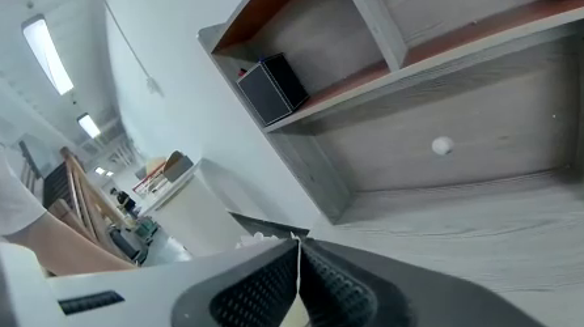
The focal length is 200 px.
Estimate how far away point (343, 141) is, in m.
0.51
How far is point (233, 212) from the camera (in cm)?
176.9
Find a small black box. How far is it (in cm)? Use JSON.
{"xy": [274, 86], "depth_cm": 36.2}
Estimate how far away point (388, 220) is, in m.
0.43
